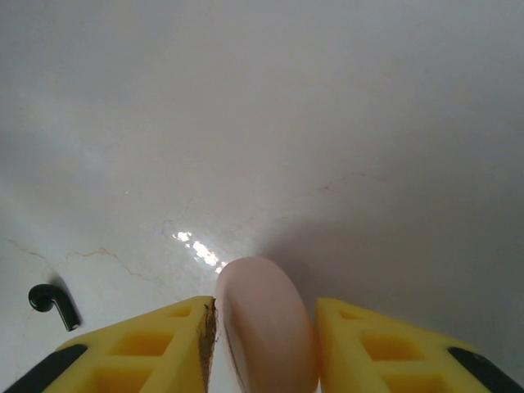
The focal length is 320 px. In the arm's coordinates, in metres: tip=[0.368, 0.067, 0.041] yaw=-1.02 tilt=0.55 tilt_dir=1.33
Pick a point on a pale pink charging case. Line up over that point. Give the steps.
Pale pink charging case: at (265, 332)
Going straight down, the gripper lands at: (264, 311)
Error right in the picture: about 0.003 m
Error up in the picture: about -0.002 m
Picture right, in the arm's axes = (cos(yaw), sin(yaw)) = (cos(-1.02), sin(-1.02)) = (0.523, -0.852)
Picture up, in the arm's axes = (-sin(yaw), cos(yaw)) = (0.852, 0.523)
Move = error right * picture right + error up * picture up = 0.003 * (0.523, -0.852) + (-0.002) * (0.852, 0.523) = (0.000, -0.004) m
New position = tip + move = (0.368, 0.067) + (0.000, -0.004) = (0.368, 0.063) m
Distance to move = sqrt(0.000^2 + (-0.004)^2) = 0.004 m
Lined up before the move (within 0.02 m)? 0.004 < 0.02, so yes
